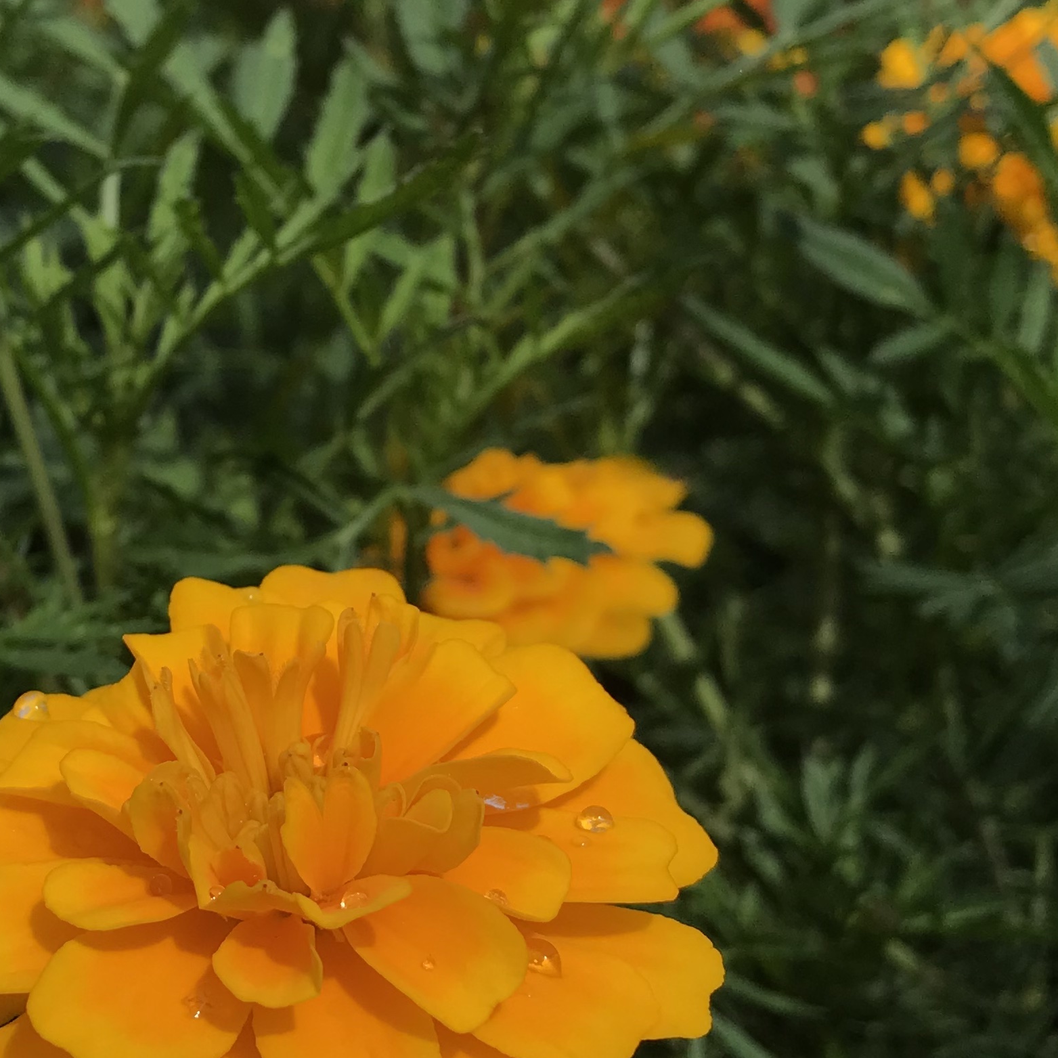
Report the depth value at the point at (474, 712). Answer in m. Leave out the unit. 0.154
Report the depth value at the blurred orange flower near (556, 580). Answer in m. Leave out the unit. 0.215
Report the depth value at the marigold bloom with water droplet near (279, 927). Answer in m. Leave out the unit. 0.150
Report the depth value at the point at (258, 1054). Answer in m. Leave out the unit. 0.146
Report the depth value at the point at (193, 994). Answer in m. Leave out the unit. 0.146
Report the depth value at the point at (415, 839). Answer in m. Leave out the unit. 0.145
